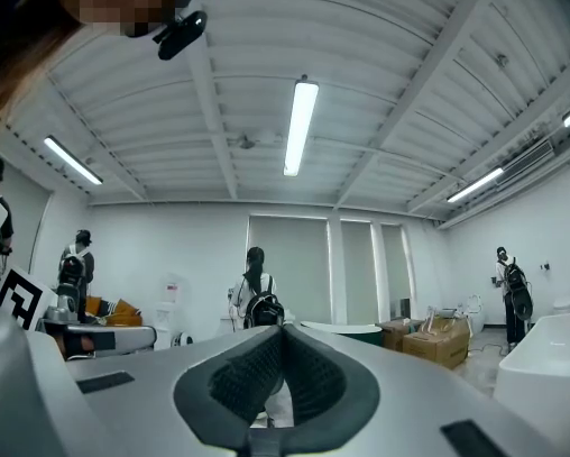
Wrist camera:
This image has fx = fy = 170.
How far does the spot at pixel column 428, row 259 lie from the point of view of this shot in metres? Answer in JSON.
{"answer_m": 3.62}

What's the camera's distance to the spot at pixel column 334, row 209 in metres? Answer in JSON.
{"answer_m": 3.68}

Compare the depth of the spot at pixel column 297, row 249 and the spot at pixel column 334, row 161; which is closer to the camera? Answer in JSON.
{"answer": "spot at pixel column 334, row 161"}

Find the difference in distance from the camera, the spot at pixel column 163, row 200 versus the spot at pixel column 224, row 158. I need it in metres. Answer in JSON.
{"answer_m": 0.84}

Does the gap between the lens and the spot at pixel column 139, row 293 exceed 1.2 metres? Answer in JSON.
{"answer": true}

